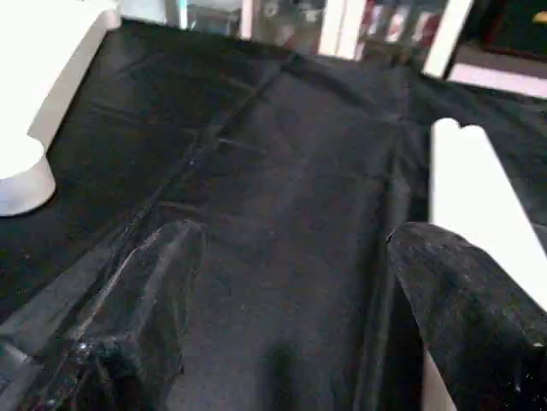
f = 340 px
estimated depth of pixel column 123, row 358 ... 6.2 centimetres
